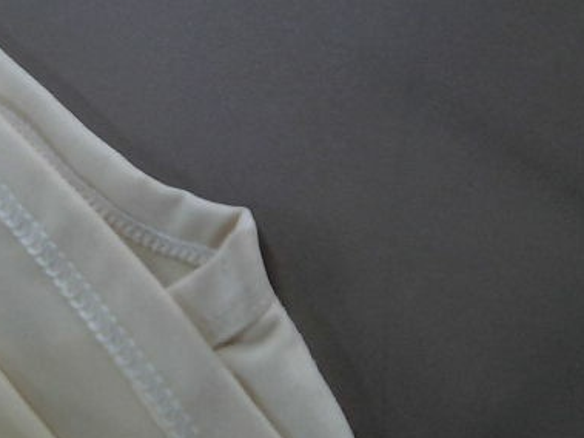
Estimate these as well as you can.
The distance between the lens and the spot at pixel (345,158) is 7 inches.
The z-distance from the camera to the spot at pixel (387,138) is 7 inches.
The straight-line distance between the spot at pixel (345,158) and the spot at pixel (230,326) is 2 inches.
